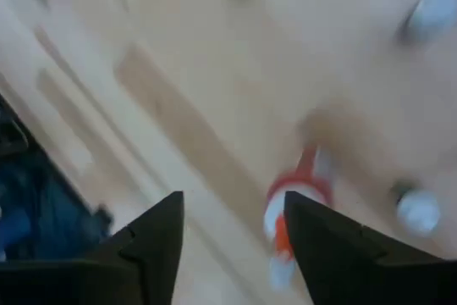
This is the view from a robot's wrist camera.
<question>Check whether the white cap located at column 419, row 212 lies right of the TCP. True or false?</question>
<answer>true</answer>
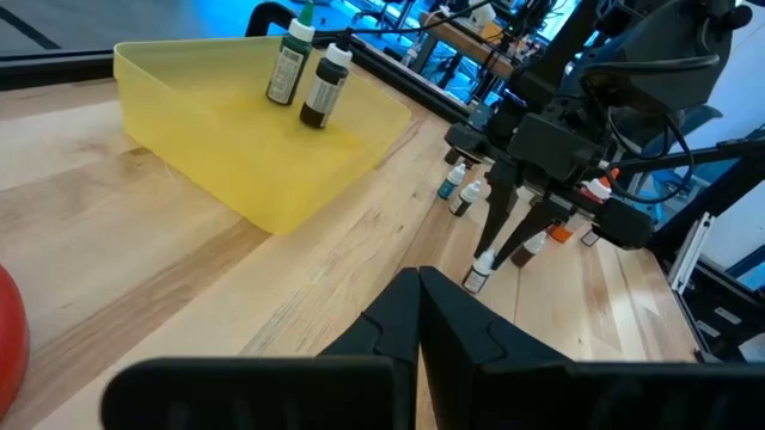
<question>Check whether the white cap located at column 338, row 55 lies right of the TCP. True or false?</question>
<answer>false</answer>
